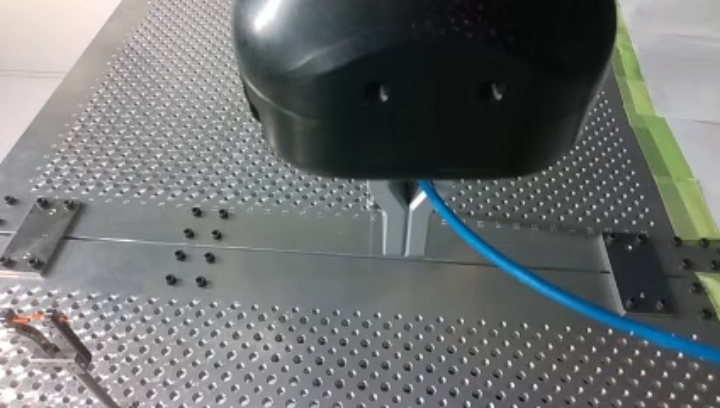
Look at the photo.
Report the depth value at the spot at pixel [450, 247]. Answer in a sentence.
Answer:
Seen from the camera, the spot at pixel [450, 247] lies at a depth of 55.2 cm.
Measure how far the spot at pixel [119, 31] and the spot at pixel [517, 226] are from each other. Answer in a sentence.
Answer:
The straight-line distance between the spot at pixel [119, 31] and the spot at pixel [517, 226] is 67.8 cm.
In this picture, how far from the camera is the spot at pixel [118, 291]? Answer in a sentence.
Answer:
The estimated depth of the spot at pixel [118, 291] from the camera is 51.0 cm.
How far off is the spot at pixel [119, 31] from whoever took this picture? Answer in a sentence.
Answer:
The estimated depth of the spot at pixel [119, 31] from the camera is 81.5 cm.
What's the z-distance of the spot at pixel [257, 228] from the camera? Answer in a sentence.
Answer:
Measured from the camera, the spot at pixel [257, 228] is 56.4 cm away.
What's the distance to the spot at pixel [157, 334] from the camera position? Answer in a sentence.
Answer:
The spot at pixel [157, 334] appears at a camera distance of 48.0 cm.
Tell me the distance from the viewpoint to the spot at pixel [644, 259]. Answer in a sentence.
Answer:
The estimated depth of the spot at pixel [644, 259] from the camera is 54.2 cm.
Distance of the spot at pixel [517, 226] from the lens? Answer in a sentence.
Answer:
The spot at pixel [517, 226] has a depth from the camera of 57.2 cm.
